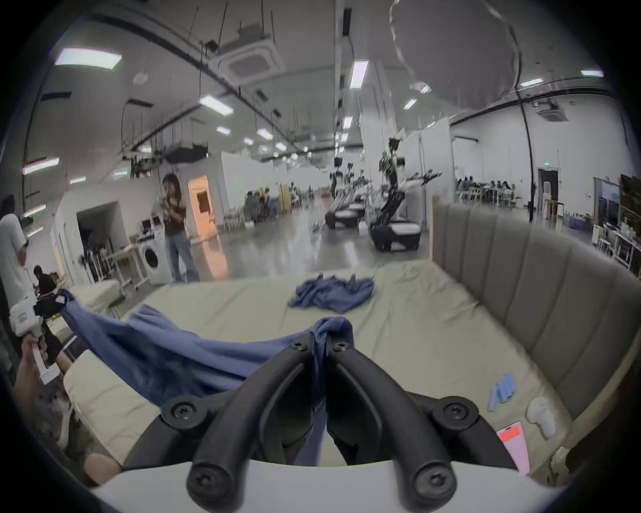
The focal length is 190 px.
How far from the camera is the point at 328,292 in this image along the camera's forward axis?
0.81 meters

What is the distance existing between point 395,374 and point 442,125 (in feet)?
9.48

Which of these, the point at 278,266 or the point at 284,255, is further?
the point at 284,255

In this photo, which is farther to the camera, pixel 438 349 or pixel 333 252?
pixel 333 252

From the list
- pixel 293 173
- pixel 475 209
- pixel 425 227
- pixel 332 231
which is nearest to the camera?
pixel 475 209

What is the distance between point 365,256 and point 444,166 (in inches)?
68.45

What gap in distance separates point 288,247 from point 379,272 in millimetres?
2631

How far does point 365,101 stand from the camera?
4668mm

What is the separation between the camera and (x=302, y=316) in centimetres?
73.7

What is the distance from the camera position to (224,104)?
3.18m

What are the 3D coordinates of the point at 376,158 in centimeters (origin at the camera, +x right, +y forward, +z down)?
(177.2, 537.3, -313.8)

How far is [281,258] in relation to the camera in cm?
297.9

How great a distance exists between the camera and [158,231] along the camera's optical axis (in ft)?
7.18

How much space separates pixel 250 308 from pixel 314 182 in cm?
698.2

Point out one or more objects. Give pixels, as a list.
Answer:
- shirt (181, 350)

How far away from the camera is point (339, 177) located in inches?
150.27

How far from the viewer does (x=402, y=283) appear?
84.6 centimetres

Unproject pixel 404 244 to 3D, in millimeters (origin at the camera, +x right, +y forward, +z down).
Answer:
(1148, 2434, -164)
